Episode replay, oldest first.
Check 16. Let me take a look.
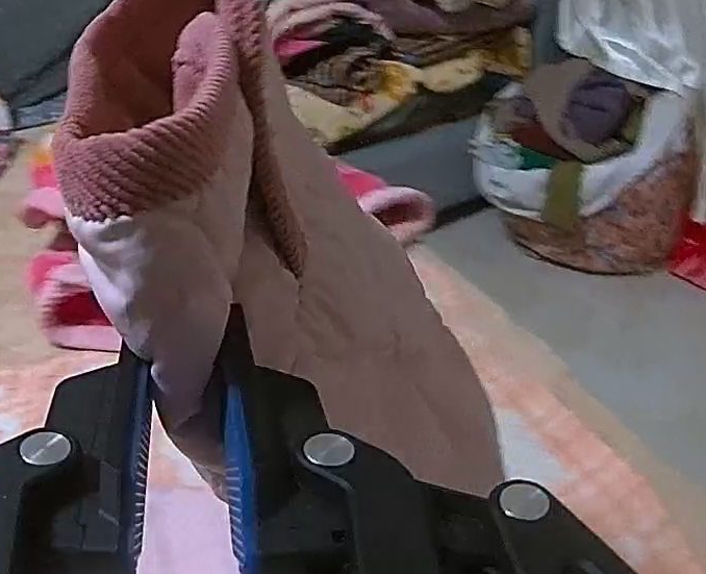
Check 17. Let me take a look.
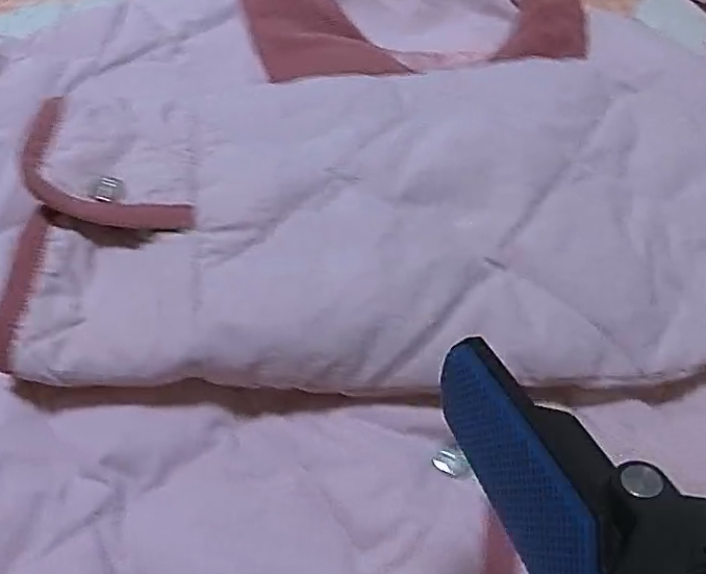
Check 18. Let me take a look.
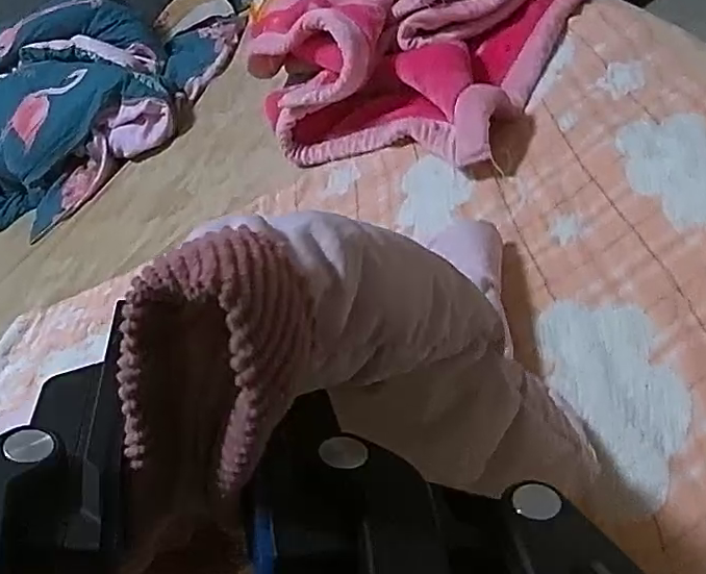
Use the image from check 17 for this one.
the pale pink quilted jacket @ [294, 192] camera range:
0.25 m.
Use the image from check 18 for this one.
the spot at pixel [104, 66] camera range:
1.30 m.
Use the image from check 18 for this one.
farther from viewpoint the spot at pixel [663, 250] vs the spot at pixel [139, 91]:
The spot at pixel [139, 91].
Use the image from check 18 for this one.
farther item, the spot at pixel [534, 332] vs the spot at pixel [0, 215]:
The spot at pixel [0, 215].
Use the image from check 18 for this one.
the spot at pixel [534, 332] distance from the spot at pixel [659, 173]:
0.17 m.
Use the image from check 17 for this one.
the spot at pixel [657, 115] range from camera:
0.29 m.
